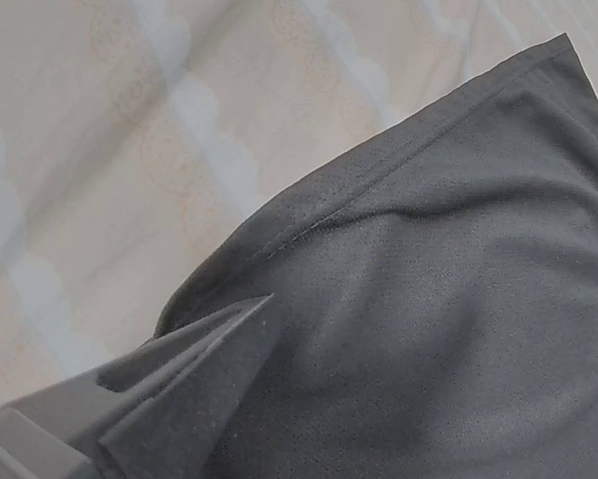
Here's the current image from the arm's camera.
The actual distance between the spot at pixel (154,70) and the spot at pixel (256,424) is close to 12cm.
Measured from the camera, the spot at pixel (154,70) is 13cm away.
A straight line from the spot at pixel (452,185) to the spot at pixel (342,259) would be 6cm long.
